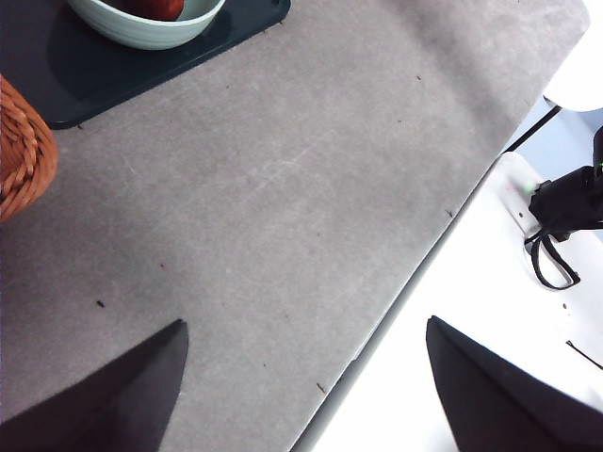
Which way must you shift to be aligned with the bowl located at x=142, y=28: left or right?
left

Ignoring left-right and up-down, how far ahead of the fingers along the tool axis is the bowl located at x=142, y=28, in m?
0.206

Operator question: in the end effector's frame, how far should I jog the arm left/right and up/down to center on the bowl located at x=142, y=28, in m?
0.110 to the left; 0.094 up

